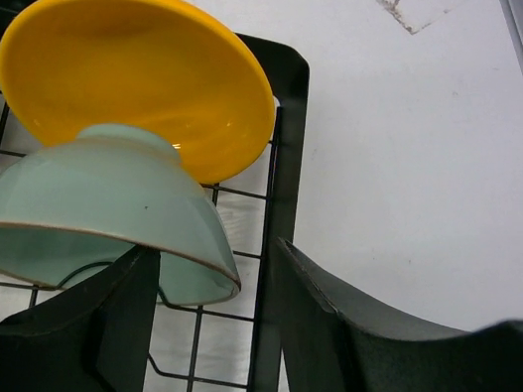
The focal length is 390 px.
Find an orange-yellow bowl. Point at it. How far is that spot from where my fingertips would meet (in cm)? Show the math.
Where the fingertips would meet: at (214, 247), depth ≈ 14.9 cm
Orange-yellow bowl: at (94, 55), depth ≈ 17.8 cm
Ahead = object depth − fingertip depth = 17.8 − 14.9 = 2.9 cm
Right of the fingertips ≈ -5.5 cm
Down from the fingertips ≈ -8.5 cm
Straight-line distance = √(ahead² + right² + down²) = √(2.9² + (-5.5)² + (-8.5)²) = 10.5 cm
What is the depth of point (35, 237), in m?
0.188
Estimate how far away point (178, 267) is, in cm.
19.5
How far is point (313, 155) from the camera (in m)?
0.266
